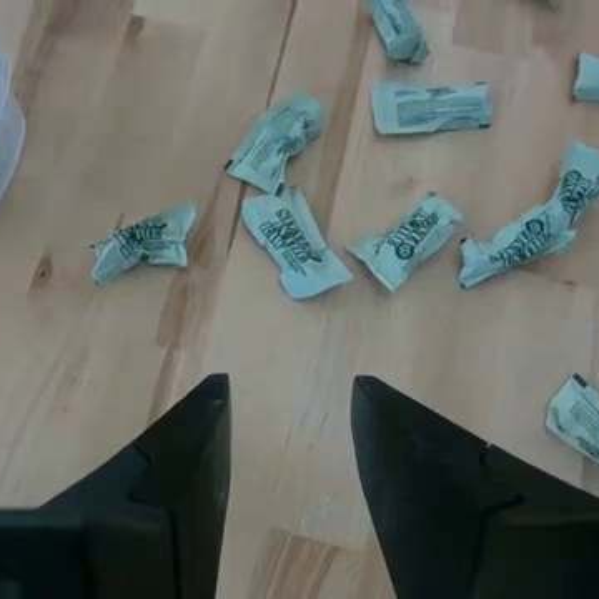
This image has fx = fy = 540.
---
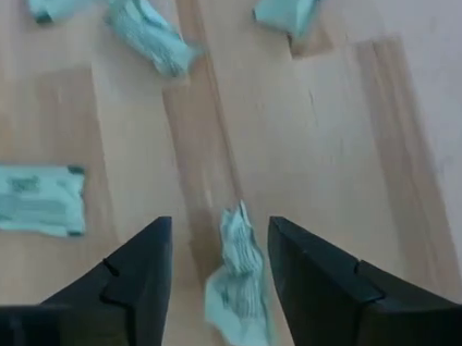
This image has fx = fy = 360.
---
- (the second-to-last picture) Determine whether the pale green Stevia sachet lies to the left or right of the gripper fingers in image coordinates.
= right
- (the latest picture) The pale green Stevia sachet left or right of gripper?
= left
